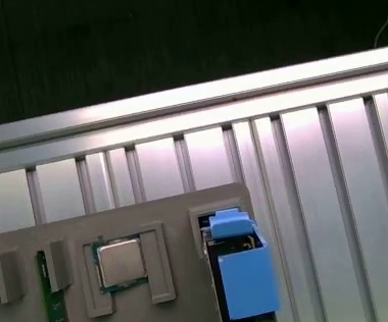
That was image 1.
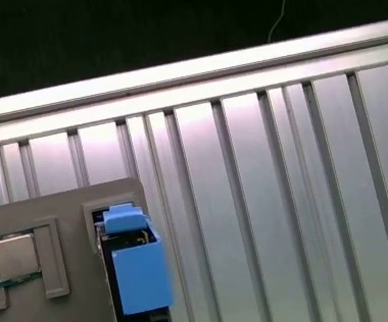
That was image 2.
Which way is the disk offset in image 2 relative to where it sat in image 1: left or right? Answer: left
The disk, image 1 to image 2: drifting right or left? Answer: left
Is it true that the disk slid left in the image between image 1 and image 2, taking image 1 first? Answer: yes
